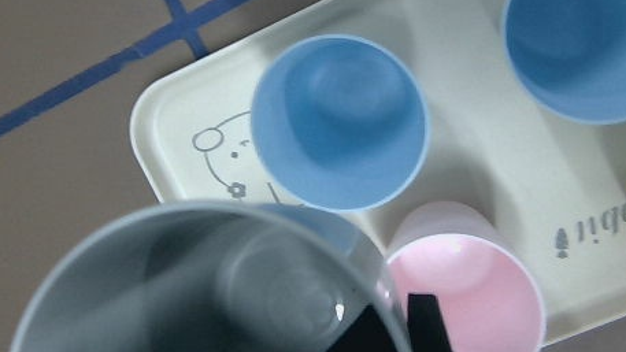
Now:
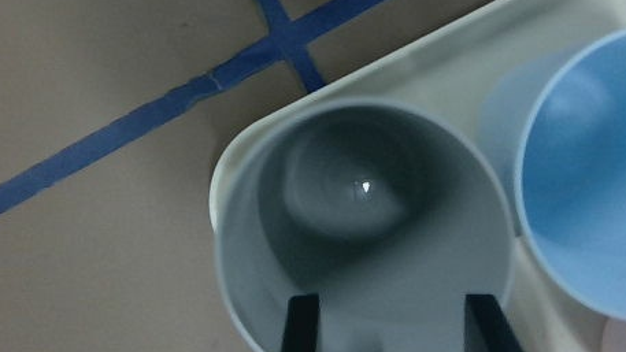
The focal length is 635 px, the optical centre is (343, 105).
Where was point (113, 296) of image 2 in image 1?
[77, 188]
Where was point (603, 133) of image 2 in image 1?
[394, 96]
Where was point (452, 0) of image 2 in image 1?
[294, 1]
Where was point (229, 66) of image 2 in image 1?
[147, 41]
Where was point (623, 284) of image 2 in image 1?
[341, 189]
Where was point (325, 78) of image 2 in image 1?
[210, 52]
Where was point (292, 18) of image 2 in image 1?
[187, 10]
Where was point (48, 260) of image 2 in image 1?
[38, 162]
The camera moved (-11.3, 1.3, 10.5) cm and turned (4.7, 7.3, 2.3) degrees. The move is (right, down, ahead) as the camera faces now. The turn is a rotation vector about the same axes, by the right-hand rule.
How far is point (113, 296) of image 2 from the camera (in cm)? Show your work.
Match in image 1: (77, 188)
Lens distortion: small
With the camera's turn undone = (77, 188) rotated by (-4.7, -7.3, -2.3) degrees = (-24, 262)
Shift in x = -24 - 113 = -137 px
Pixels from centre = -24 - 343 = -367 px
Depth = (focal length × move right - pixels from centre × move ahead) / shift = (635 × (-11.3) - (-367) × 10.5) / (-137) = (-7175.5 - (-3853.5)) / (-137) = -3322 / (-137) = 24.2 cm
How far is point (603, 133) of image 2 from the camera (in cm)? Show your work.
Match in image 1: (394, 96)
Lens distortion: small
With the camera's turn undone = (394, 96) rotated by (-4.7, -7.3, -2.3) degrees = (314, 148)
Shift in x = 314 - 603 = -289 px
Pixels from centre = 314 - 343 = -29 px
Depth = (focal length × move right - pixels from centre × move ahead) / shift = (635 × (-11.3) - (-29) × 10.5) / (-289) = (-7175.5 - (-304.5)) / (-289) = -6871 / (-289) = 23.8 cm
